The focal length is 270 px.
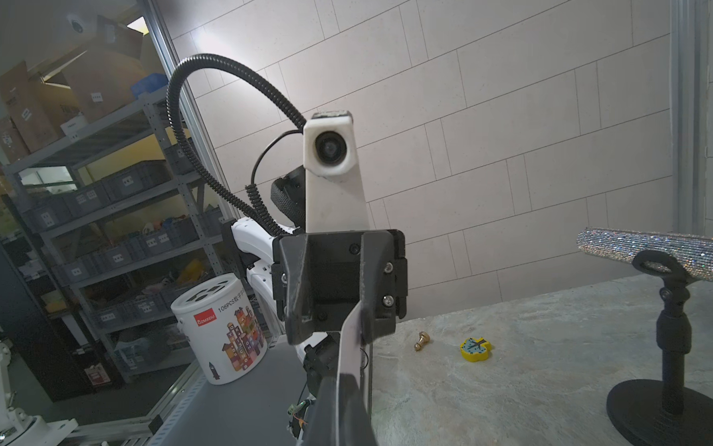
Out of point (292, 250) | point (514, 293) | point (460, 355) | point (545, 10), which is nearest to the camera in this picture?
point (292, 250)

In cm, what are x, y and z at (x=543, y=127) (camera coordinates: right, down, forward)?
(40.7, -19.4, 63.5)

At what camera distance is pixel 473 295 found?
746 mm

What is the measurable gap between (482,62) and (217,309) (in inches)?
31.83

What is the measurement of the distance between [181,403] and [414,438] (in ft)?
1.967

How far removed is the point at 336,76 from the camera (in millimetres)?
656

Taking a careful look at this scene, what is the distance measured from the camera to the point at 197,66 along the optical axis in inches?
5.80

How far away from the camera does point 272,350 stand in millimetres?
747

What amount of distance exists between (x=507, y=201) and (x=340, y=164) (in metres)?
0.616

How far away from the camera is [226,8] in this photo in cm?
63.2

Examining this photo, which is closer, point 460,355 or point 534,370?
point 534,370

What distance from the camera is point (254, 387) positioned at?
2.050 ft

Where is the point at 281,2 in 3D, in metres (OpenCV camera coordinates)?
(-0.176, -0.470, 0.624)

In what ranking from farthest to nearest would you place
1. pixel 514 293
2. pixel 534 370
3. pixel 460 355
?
pixel 514 293, pixel 460 355, pixel 534 370

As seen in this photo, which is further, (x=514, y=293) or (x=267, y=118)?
(x=514, y=293)

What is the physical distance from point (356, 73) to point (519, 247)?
0.564 m

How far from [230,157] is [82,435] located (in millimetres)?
776

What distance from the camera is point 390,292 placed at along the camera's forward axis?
167 millimetres

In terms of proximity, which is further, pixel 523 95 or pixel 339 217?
pixel 523 95

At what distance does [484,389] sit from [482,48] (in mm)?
630

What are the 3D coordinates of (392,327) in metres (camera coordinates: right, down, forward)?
(0.020, 0.058, 0.160)

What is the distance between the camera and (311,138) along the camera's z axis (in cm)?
18.4

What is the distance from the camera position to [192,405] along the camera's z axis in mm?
624
